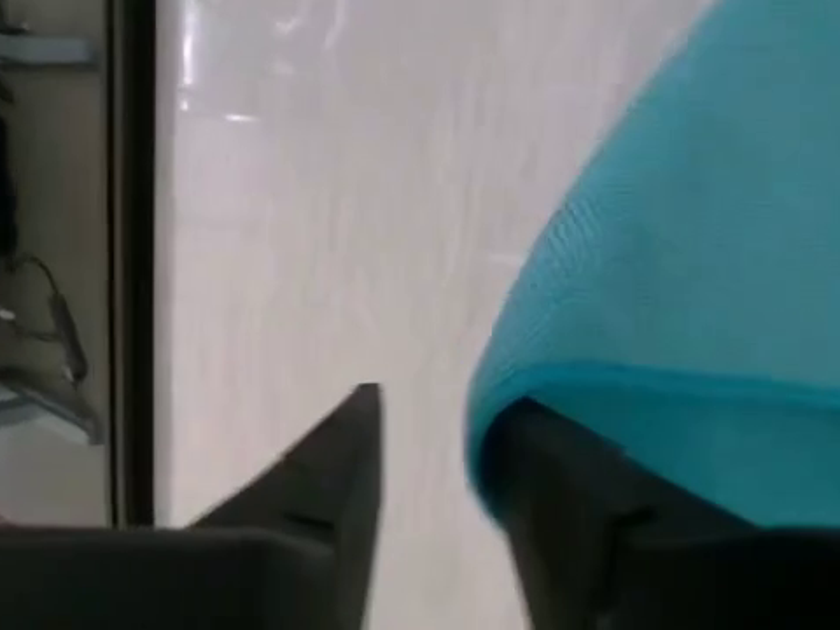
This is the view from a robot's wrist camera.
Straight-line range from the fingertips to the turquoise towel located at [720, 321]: 7 cm.
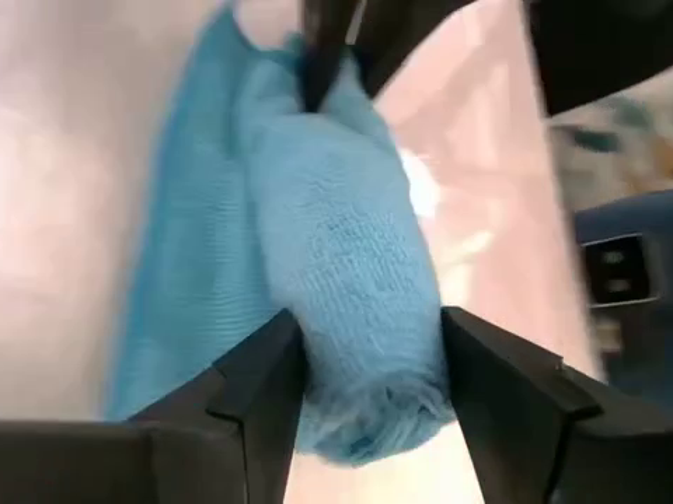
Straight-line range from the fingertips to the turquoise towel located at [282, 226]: 4 cm.
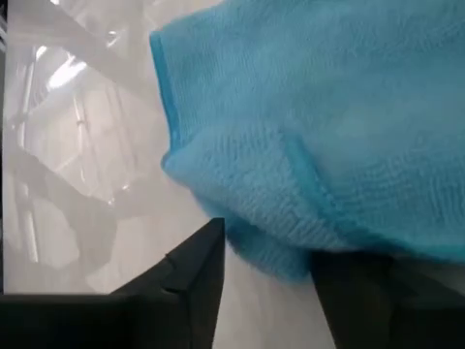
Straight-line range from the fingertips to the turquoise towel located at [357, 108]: 5 cm.
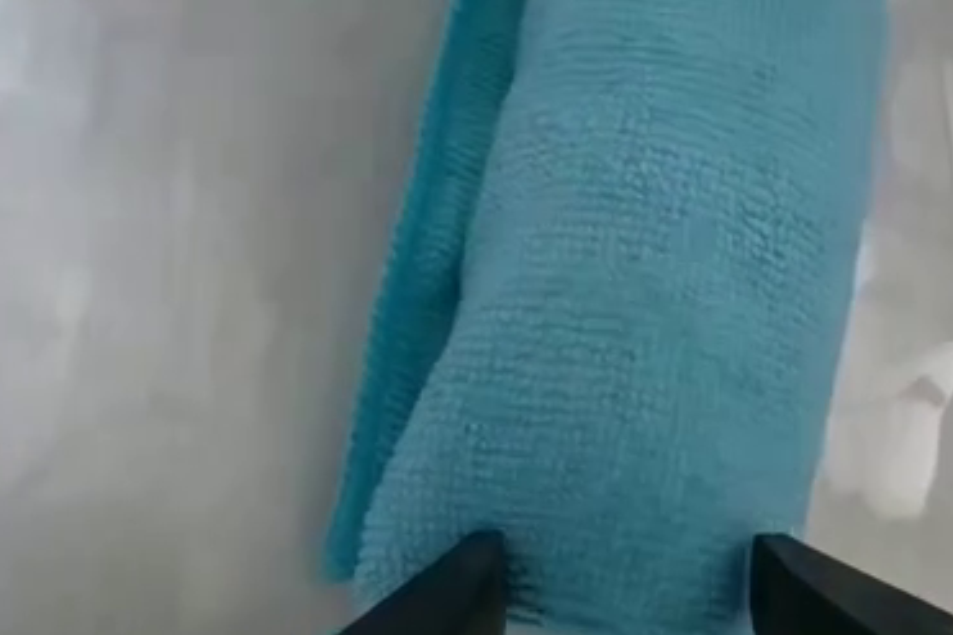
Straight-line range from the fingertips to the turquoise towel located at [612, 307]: 4 cm.
